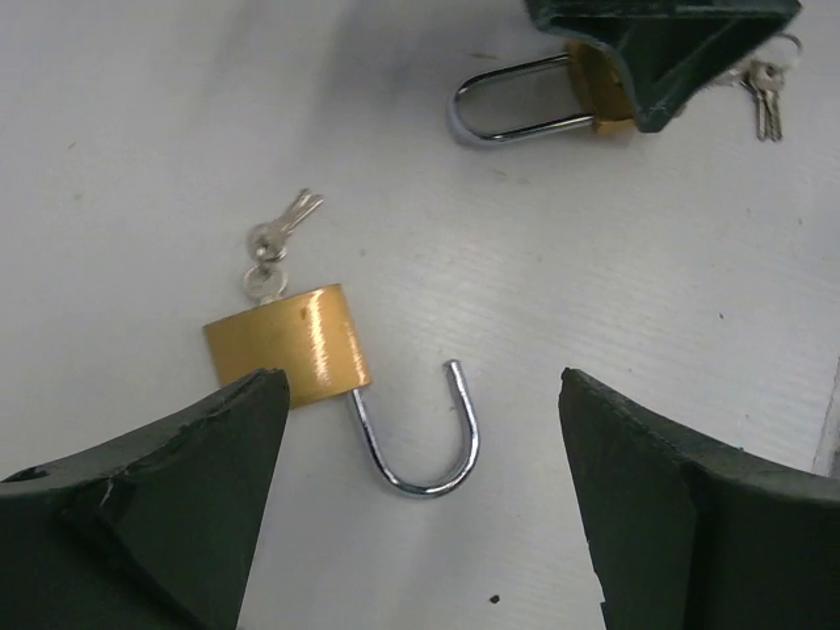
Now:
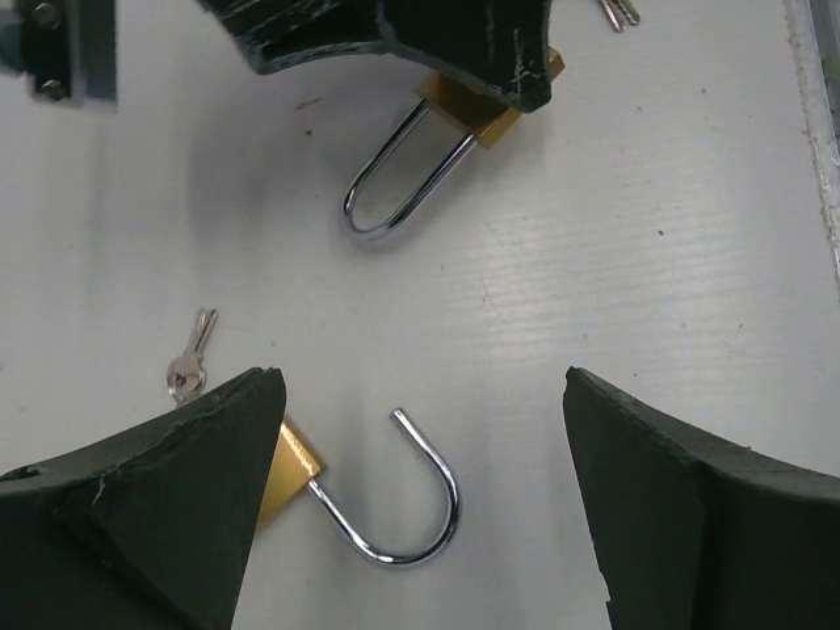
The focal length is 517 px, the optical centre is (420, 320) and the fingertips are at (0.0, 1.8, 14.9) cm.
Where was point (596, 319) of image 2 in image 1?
[646, 362]
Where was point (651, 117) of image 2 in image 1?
[753, 222]
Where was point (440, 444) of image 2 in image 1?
[479, 405]
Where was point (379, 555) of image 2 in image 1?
[395, 479]
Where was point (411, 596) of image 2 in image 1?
[413, 521]
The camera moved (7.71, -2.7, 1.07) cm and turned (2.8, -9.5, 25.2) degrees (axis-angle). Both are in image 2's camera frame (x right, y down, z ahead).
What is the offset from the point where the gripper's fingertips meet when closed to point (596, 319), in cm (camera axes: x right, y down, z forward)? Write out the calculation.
Match in image 1: (646, 362)
Lens distortion: small
Without the rotation = (646, 362) rotated by (-2.8, 9.5, -25.2) degrees = (756, 262)
Disparity in x = 756 − 596 = 160 px
Pixels from centre = 756 − 420 = 336 px
Depth = (focal length × move right − pixels from centre × move ahead) / disparity = (517 × 7.71 − 336 × 1.07) / 160 = (3986.07 − 359.52) / 160 = 3626.55 / 160 = 22.7 cm
Right of the camera = (x − centre x) × depth / focal length = (596 − 420) × 22.7 / 517 = 7.7 cm
Down from the camera = (y − centre y) × depth / focal length = (319 − 320) × 22.7 / 517 = 0.0 cm
Offset = (right, down, depth) − fingertips = (7.7, 0.0, 22.7) − (0.0, 1.8, 14.9) = (7.7, -1.8, 7.8) cm
Would closing now pinch that exact spot? no
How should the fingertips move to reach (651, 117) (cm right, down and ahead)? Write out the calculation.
Match in image 1: (753, 222)
Lens distortion: small
Without the rotation = (753, 222) rotated by (-2.8, 9.5, -25.2) degrees = (800, 71)
Disparity in x = 800 − 651 = 149 px
Pixels from centre = 800 − 420 = 380 px
Depth = (focal length × move right − pixels from centre × move ahead) / disparity = (517 × 7.71 − 380 × 1.07) / 149 = (3986.07 − 406.6) / 149 = 3579.47 / 149 = 24.0 cm
Right of the camera ≈ 10.9 cm
Down from the camera ≈ -9.5 cm
Offset = (right, down, depth) − fingertips = (10.9, -9.5, 24.0) − (0.0, 1.8, 14.9) = (10.9, -11.3, 9.1) cm
Would closing now pinch that exact spot? no
